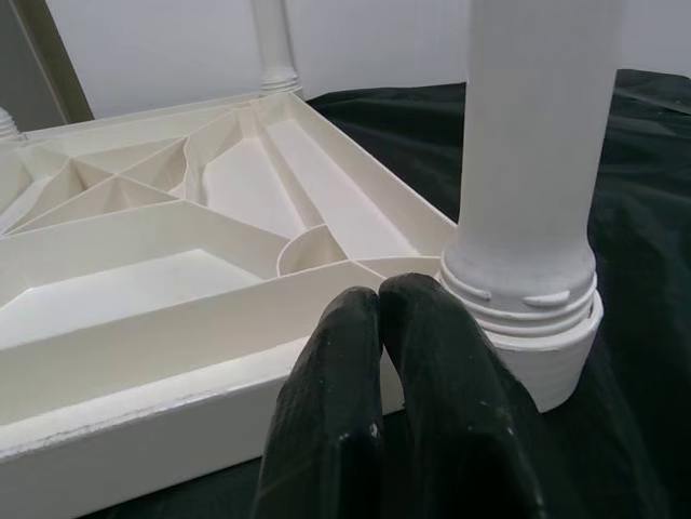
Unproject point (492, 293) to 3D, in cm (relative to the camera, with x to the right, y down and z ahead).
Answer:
(3.9, 1.0, 11.5)

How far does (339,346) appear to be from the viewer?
0.069 metres

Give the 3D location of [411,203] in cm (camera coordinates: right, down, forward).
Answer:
(3.1, -2.3, 19.9)

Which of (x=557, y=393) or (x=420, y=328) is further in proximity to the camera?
(x=557, y=393)

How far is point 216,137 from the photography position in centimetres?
39.1

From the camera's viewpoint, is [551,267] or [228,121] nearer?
[551,267]

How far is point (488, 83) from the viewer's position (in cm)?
10.0

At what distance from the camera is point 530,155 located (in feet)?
0.330

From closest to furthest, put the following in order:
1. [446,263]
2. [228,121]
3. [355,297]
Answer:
1. [355,297]
2. [446,263]
3. [228,121]

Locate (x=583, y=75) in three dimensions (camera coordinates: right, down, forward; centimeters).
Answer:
(5.1, -3.8, 9.3)

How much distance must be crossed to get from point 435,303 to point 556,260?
0.052 meters

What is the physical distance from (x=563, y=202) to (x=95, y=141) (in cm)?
37.3

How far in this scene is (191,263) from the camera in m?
0.222

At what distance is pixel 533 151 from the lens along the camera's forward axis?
100 mm

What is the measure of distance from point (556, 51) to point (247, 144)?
361mm

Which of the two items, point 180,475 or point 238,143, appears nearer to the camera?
point 180,475

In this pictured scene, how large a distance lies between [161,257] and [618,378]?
209mm

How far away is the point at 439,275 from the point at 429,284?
0.043 metres

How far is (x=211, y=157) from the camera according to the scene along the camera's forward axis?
383 mm

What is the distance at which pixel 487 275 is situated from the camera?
0.116 m

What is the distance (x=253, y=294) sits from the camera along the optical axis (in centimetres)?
14.7

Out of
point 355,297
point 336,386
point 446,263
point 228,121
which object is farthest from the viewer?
point 228,121

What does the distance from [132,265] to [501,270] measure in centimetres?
18.9
